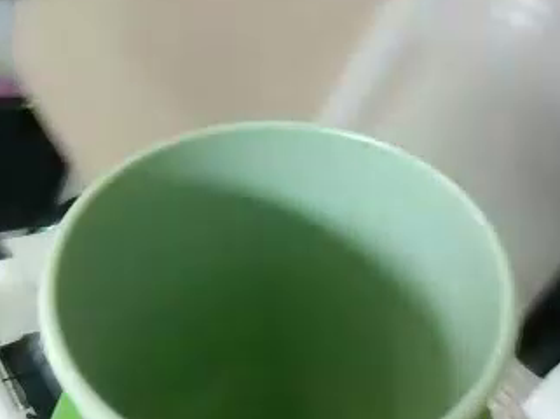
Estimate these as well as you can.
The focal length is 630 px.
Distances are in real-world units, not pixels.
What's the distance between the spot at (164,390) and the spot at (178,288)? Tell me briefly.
roughly 2.7 centimeters

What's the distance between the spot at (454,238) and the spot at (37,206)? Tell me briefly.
roughly 229.4 centimeters

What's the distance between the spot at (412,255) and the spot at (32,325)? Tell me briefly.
roughly 60.5 centimeters

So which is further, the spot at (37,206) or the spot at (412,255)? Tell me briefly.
The spot at (37,206) is more distant.

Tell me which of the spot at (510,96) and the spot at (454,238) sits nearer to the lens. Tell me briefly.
That would be the spot at (454,238).

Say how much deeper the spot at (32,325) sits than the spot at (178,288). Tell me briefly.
Around 50.5 centimeters, I think.

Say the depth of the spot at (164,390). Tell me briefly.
Roughly 14.5 centimeters.

